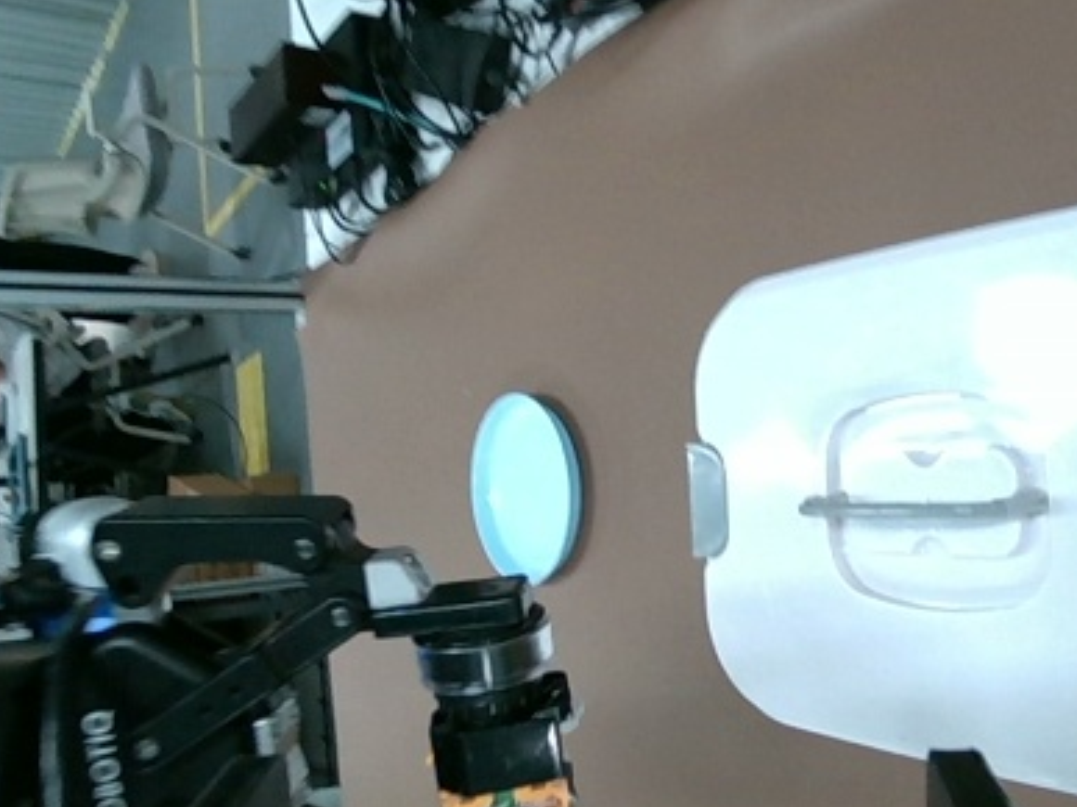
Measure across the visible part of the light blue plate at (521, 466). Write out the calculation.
Real span ≈ 17.7 cm
Edge pixels: (525, 393), (525, 574)
Span in pixels = 574 − 393 = 181 px
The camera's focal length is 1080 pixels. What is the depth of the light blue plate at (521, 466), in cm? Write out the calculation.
Distance = focal length × real span / span in pixels = 1080 × 17.7 / 181 = 105.6 cm
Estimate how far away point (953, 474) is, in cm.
48.5
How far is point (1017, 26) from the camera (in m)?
0.626
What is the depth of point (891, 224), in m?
0.700
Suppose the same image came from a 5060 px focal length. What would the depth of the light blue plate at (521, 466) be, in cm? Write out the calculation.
Distance = focal length × real span / span in pixels = 5060 × 17.7 / 181 = 494.8 cm
